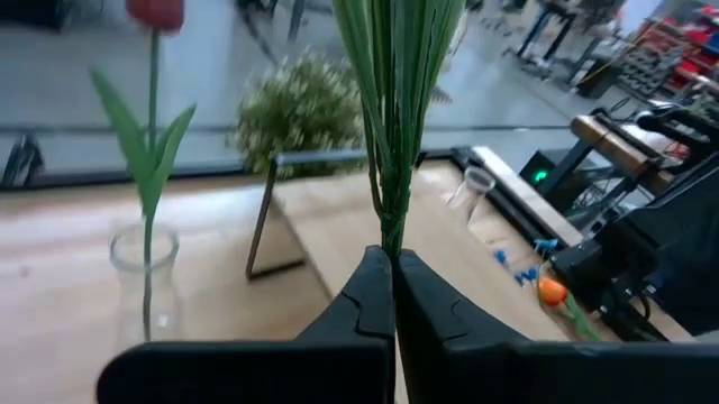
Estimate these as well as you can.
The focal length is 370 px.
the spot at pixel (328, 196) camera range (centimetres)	37
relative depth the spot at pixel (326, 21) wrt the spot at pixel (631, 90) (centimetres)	-72
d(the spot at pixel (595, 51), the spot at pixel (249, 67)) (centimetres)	452
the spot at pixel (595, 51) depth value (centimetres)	470
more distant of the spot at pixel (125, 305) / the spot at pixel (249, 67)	spot at pixel (249, 67)
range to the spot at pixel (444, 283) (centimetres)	8
